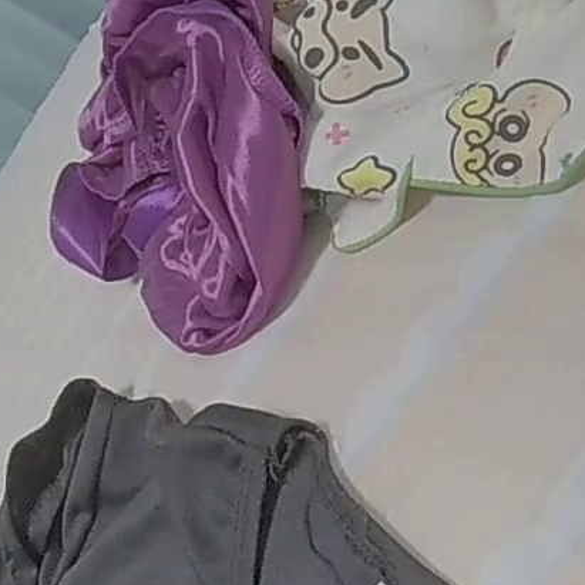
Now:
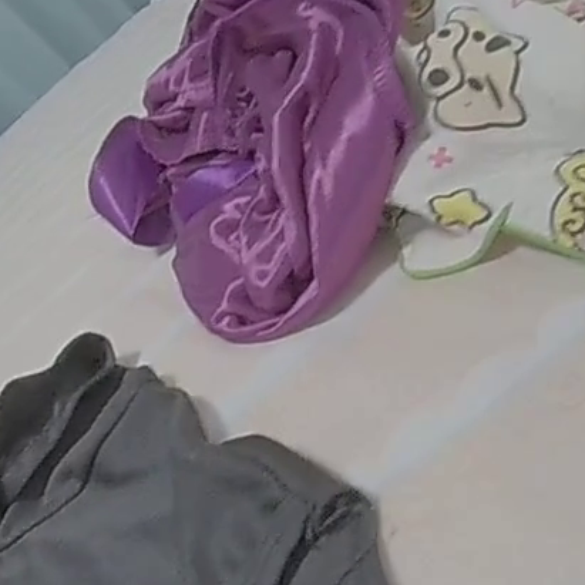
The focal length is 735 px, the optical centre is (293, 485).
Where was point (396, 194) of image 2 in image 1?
[308, 179]
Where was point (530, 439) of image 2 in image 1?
[468, 386]
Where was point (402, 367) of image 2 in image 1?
[349, 343]
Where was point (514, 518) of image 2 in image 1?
[464, 467]
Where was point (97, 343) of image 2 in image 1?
[87, 387]
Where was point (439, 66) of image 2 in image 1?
[312, 46]
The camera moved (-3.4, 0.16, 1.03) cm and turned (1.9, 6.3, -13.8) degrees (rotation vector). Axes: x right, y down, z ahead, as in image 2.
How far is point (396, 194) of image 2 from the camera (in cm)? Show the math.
In image 1: (308, 179)
Lens distortion: too large to triangulate
Estimated depth ≈ 24.5 cm
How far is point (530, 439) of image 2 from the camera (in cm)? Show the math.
In image 1: (468, 386)
Lens distortion: too large to triangulate
Estimated depth ≈ 19.6 cm
